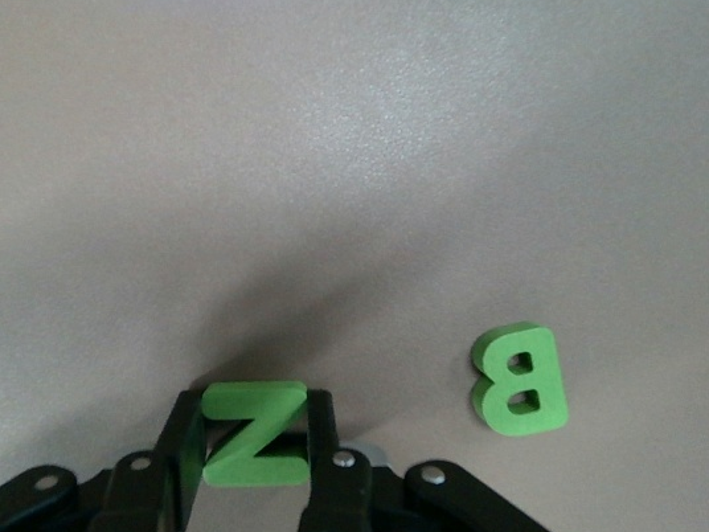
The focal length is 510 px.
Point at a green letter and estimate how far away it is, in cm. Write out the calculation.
Pixel: (519, 397)
Endpoints: (505, 325), (525, 434)
Size in the image = √((525 - 505)² + (434 - 325)²) = 111 px
Physical size ≈ 3.3 cm
Depth = focal length × physical size / size in the image = 510 × 3.3 / 111 = 15.2 cm
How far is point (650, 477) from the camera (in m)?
0.158
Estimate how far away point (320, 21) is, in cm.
15.2
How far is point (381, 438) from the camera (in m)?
0.157
